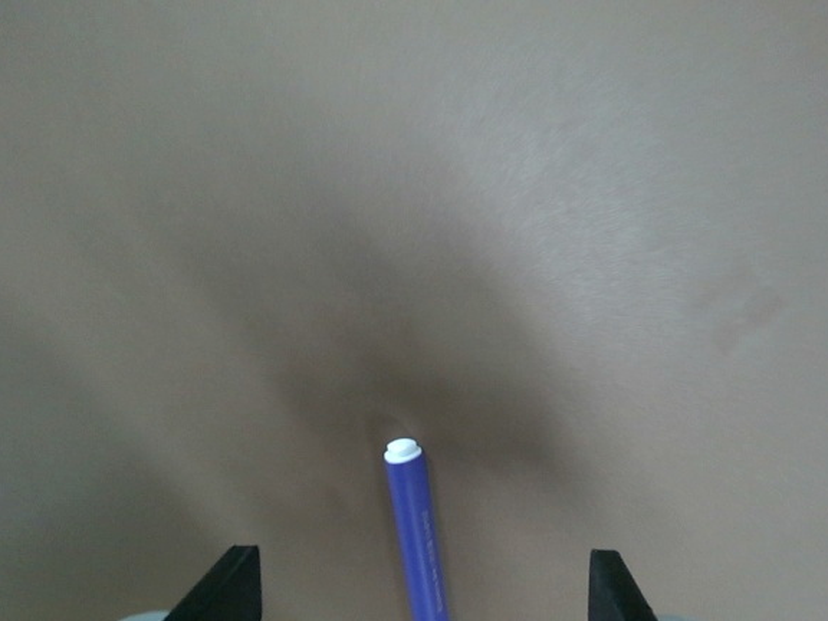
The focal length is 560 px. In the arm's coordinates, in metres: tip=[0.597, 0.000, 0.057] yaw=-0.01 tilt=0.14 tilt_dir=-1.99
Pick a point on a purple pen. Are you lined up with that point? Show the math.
Purple pen: at (407, 473)
Spot straight below the gripper: (444, 470)
Offset right in the picture ≈ -0.015 m
Offset up in the picture ≈ 0.001 m
Picture right, in the arm's axes = (cos(yaw), sin(yaw)) = (cos(-0.01), sin(-0.01)) = (1.000, -0.010)
Picture up, in the arm's axes = (-sin(yaw), cos(yaw)) = (0.010, 1.000)
Move = offset right * picture right + offset up * picture up = -0.015 * (1.000, -0.010) + 0.001 * (0.010, 1.000) = (-0.015, 0.001) m
New position = tip + move = (0.597, 0.000) + (-0.015, 0.001) = (0.582, 0.001) m
Distance to move = sqrt((-0.015)^2 + 0.001^2) = 0.015 m
Lined up (within 0.02 m)? 0.015 < 0.02, so yes
